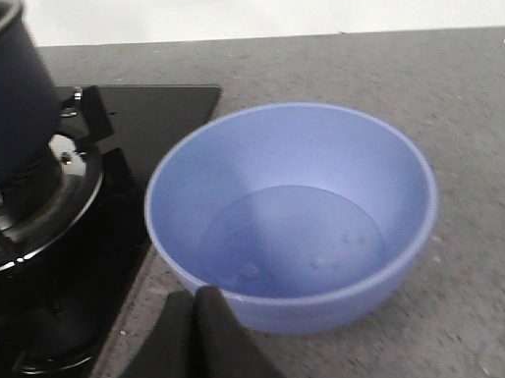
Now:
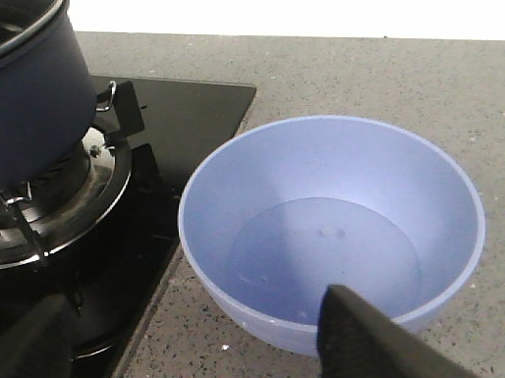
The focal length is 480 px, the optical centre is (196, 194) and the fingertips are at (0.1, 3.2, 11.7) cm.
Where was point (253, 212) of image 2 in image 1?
[222, 204]
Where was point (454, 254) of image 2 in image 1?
[410, 225]
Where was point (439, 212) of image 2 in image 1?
[396, 189]
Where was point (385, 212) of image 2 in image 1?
[348, 194]
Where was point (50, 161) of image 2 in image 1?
[17, 166]
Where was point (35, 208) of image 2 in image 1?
[8, 216]
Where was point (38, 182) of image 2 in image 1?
[9, 189]
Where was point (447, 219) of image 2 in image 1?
[404, 195]
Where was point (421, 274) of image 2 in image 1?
[385, 249]
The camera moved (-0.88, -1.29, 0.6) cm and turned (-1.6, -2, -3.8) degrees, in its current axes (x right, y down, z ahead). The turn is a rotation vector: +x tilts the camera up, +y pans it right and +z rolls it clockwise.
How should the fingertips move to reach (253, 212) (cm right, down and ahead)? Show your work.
In image 1: (222, 204)
Lens distortion: small
With the camera's turn undone = (222, 204) rotated by (1.6, 2, 3.8) degrees = (239, 193)
Parallax in y = 193 − 212 = -19 px
Pixels from centre = 193 − 194 = -1 px
Depth = (focal length × move down − pixels from centre × move ahead) ÷ parallax = (480 × (-1.29) − (-1) × 0.6) ÷ (-19) = (-619.2 − (-0.6)) ÷ (-19) = -618.6 ÷ (-19) = 32.6 cm
Right of the camera = (x − centre x) × depth ÷ focal length = (253 − 196) × 32.6 ÷ 480 = 3.9 cm
Down from the camera = (y − centre y) × depth ÷ focal length = (212 − 194) × 32.6 ÷ 480 = 1.2 cm
From the fingertips = (right, down, depth) − fingertips = (3.9, 1.2, 32.6) − (0.1, 3.2, 11.7) = (3.8, -2.0, 20.9) cm
Would closing now pinch that exact spot? no
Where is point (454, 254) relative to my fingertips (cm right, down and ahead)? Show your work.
In image 1: (410, 225)
Lens distortion: small
With the camera's turn undone = (410, 225) rotated by (1.6, 2, 3.8) degrees = (428, 227)
Parallax in y = 227 − 254 = -27 px
Pixels from centre = 227 − 194 = 33 px
Depth = (focal length × move down − pixels from centre × move ahead) ÷ parallax = (480 × (-1.29) − 33 × 0.6) ÷ (-27) = (-619.2 − 19.8) ÷ (-27) = -639 ÷ (-27) = 23.7 cm
Right of the camera ≈ 12.6 cm
Down from the camera ≈ 2.9 cm
From the fingertips = (right, down, depth) − fingertips = (12.6, 2.9, 23.7) − (0.1, 3.2, 11.7) = (12.5, -0.3, 12.0) cm
Would closing now pinch that exact spot? no
